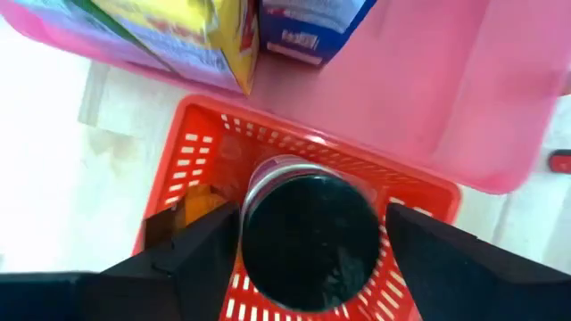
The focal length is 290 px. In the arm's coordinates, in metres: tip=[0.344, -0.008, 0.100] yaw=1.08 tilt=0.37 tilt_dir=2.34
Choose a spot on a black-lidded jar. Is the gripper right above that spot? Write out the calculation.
Black-lidded jar: pixel (308, 234)
Where the gripper would land: (314, 213)
Gap right in the image ≈ -0.007 m
Gap up in the image ≈ -0.002 m
Image right, in the arm's axes = (cos(yaw), sin(yaw)) = (cos(1.08), sin(1.08)) = (0.471, 0.882)
Image up, in the arm's axes = (-sin(yaw), cos(yaw)) = (-0.882, 0.471)
Move = gap right × image right + gap up × image up = -0.007 × (0.471, 0.882) + (-0.002) × (-0.882, 0.471) = (-0.002, -0.007) m
Target = tip + move = (0.344, -0.008) + (-0.002, -0.007) = (0.342, -0.015) m
Distance to move = √((-0.002)² + (-0.007)²) = 0.007 m
Lined up (within 0.02 m)? 0.007 < 0.02, so yes
